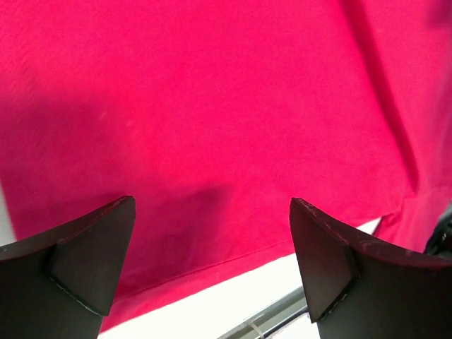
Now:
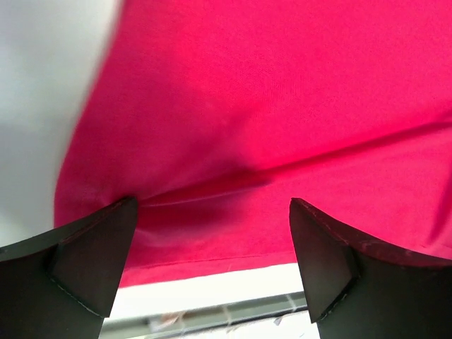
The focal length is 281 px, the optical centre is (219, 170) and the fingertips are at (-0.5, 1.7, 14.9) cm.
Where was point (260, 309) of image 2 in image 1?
[286, 312]
